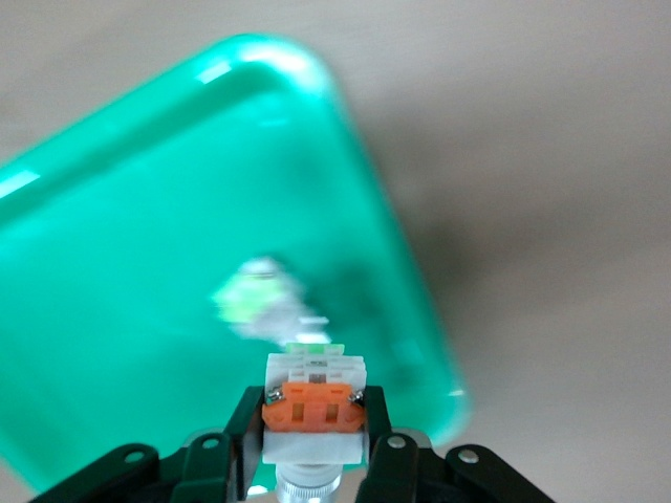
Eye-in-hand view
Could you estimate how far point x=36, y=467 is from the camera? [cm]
around 31.5cm
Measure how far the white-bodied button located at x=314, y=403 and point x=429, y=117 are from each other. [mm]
around 157mm
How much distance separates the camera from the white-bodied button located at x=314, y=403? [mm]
around 146mm
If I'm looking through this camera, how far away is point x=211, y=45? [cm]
around 20.7cm
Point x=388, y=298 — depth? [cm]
around 26.7cm
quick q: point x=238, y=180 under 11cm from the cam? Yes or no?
no
